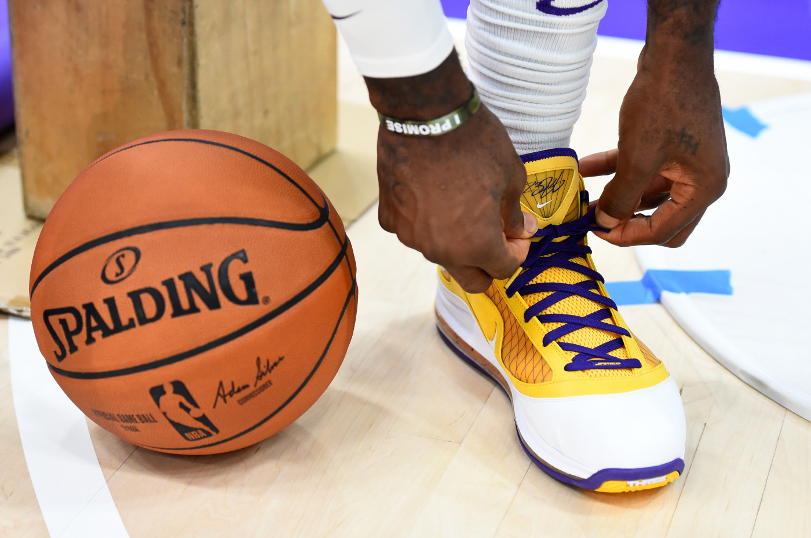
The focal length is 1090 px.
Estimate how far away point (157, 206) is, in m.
0.751
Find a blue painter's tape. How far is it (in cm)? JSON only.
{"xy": [669, 284], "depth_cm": 104.8}
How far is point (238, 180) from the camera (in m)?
0.773
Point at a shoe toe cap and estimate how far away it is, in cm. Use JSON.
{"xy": [612, 426], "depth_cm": 79.2}
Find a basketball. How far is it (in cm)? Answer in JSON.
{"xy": [192, 292], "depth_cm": 73.9}
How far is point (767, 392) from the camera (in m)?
0.905
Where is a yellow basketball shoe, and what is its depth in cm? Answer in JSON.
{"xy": [567, 351], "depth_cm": 83.9}
